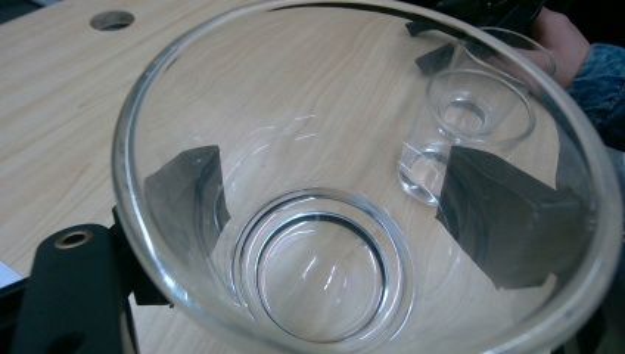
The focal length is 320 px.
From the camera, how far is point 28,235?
21.8cm

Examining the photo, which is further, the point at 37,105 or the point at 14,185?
the point at 37,105

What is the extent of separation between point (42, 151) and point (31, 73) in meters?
0.112

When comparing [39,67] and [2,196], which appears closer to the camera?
[2,196]

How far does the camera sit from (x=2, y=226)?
22.0 cm

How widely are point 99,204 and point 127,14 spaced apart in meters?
0.276

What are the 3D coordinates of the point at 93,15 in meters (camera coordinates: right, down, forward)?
(-0.263, -0.194, 0.381)

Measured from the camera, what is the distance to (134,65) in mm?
334

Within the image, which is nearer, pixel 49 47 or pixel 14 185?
pixel 14 185

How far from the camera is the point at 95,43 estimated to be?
1.149ft

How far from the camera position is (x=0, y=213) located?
0.742 feet

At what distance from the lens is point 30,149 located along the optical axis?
0.855 ft

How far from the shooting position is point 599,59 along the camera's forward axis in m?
0.309

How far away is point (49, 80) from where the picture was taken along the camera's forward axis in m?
0.311

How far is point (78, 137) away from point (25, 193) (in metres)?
0.060

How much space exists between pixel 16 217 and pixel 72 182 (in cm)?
4.0

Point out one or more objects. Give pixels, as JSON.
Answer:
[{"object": "glass", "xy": [345, 280]}]

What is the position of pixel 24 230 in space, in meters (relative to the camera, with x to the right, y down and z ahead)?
(-0.199, 0.037, 0.220)
